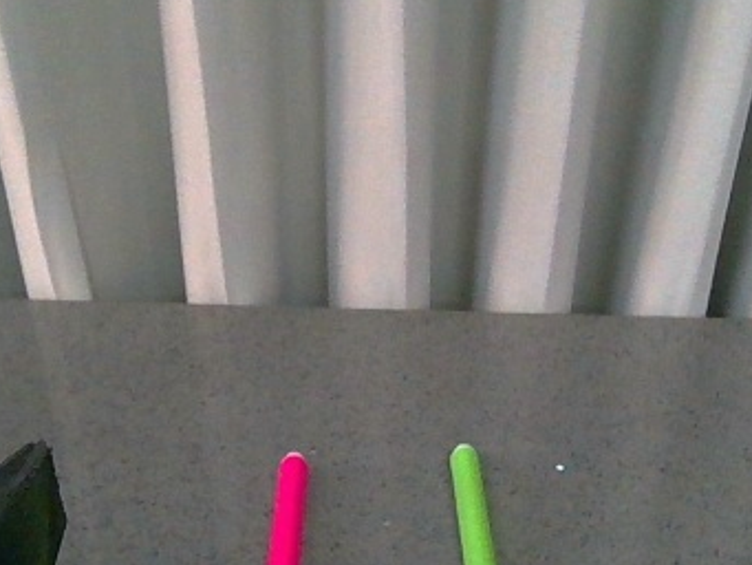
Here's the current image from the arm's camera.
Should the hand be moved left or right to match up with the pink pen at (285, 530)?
left

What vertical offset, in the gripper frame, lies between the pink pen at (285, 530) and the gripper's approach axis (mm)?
down: 263 millimeters

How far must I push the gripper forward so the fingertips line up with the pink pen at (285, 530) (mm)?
243 millimeters

